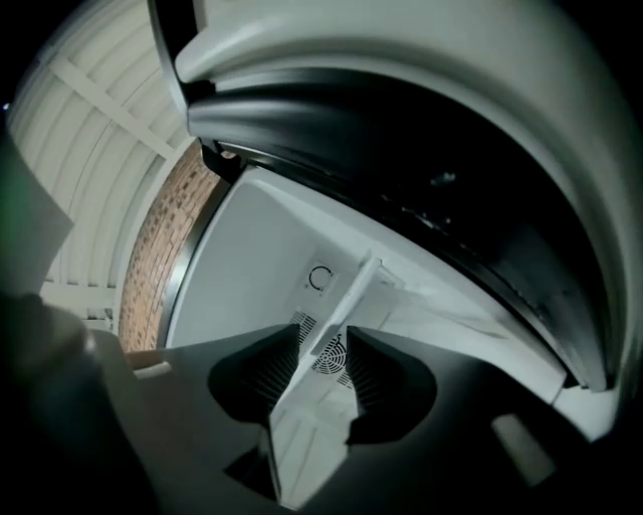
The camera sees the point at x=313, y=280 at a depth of 29.5 centimetres.
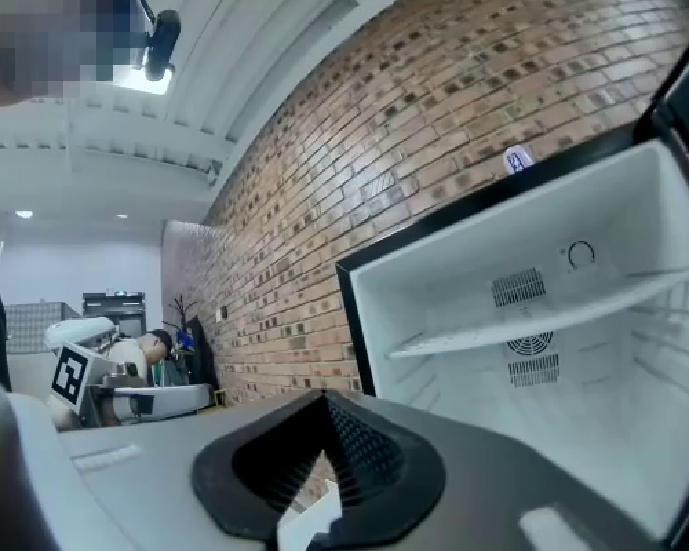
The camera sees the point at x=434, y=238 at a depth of 20.9 centimetres.
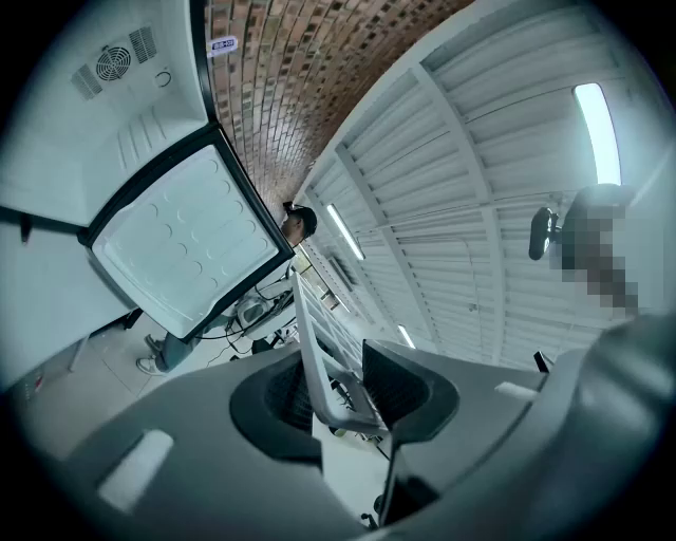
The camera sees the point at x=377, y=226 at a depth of 248.5 centimetres.
